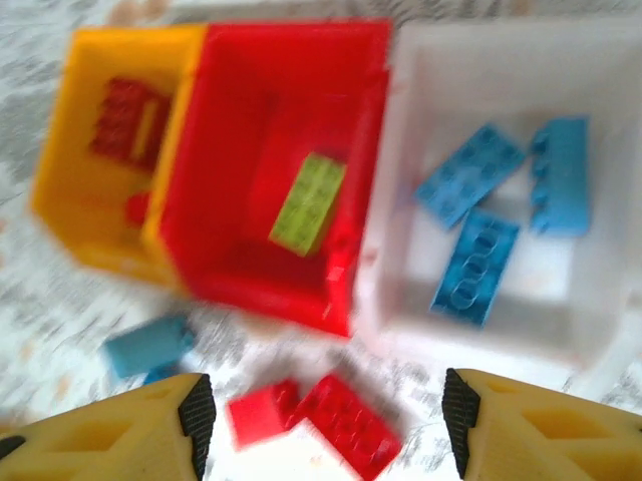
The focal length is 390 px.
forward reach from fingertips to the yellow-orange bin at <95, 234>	0.23 m.
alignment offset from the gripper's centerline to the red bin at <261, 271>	Left 0.05 m, down 0.07 m.
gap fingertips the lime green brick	0.19 m.
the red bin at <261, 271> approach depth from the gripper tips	0.19 m.
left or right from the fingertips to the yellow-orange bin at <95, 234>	Left.
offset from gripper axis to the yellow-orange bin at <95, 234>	Left 0.19 m, down 0.06 m.
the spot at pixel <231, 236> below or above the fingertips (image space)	Above.
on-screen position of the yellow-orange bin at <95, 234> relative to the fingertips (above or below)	Above.
